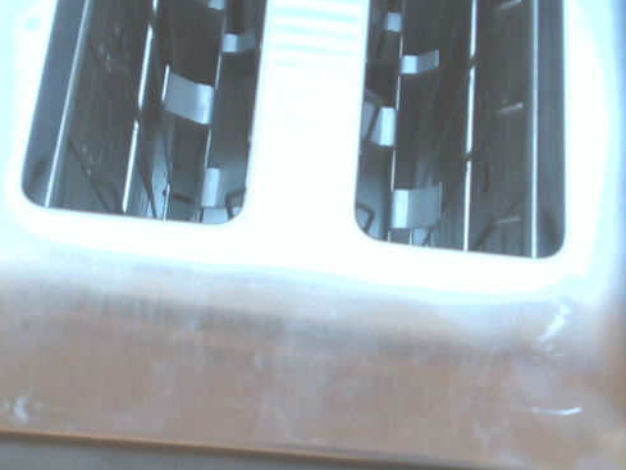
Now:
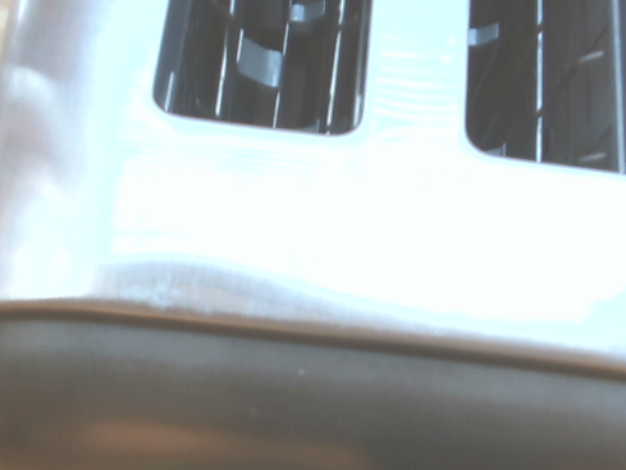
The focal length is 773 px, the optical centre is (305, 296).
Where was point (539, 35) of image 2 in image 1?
[471, 70]
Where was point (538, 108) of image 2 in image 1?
[467, 151]
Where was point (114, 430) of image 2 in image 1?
out of view
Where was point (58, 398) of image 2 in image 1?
out of view
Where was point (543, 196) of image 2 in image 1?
[434, 285]
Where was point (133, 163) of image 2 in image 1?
out of view
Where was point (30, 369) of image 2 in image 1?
out of view
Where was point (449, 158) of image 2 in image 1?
[336, 246]
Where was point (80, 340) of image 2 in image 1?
out of view
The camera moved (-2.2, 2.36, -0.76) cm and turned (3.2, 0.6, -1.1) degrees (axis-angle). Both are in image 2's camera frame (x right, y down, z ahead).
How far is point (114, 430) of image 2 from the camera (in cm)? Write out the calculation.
In image 1: out of view, so can't triangulate
Depth by eye ≈ 13.1 cm
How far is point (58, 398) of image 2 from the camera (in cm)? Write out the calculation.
In image 1: out of view, so can't triangulate
Depth by eye ≈ 13.0 cm
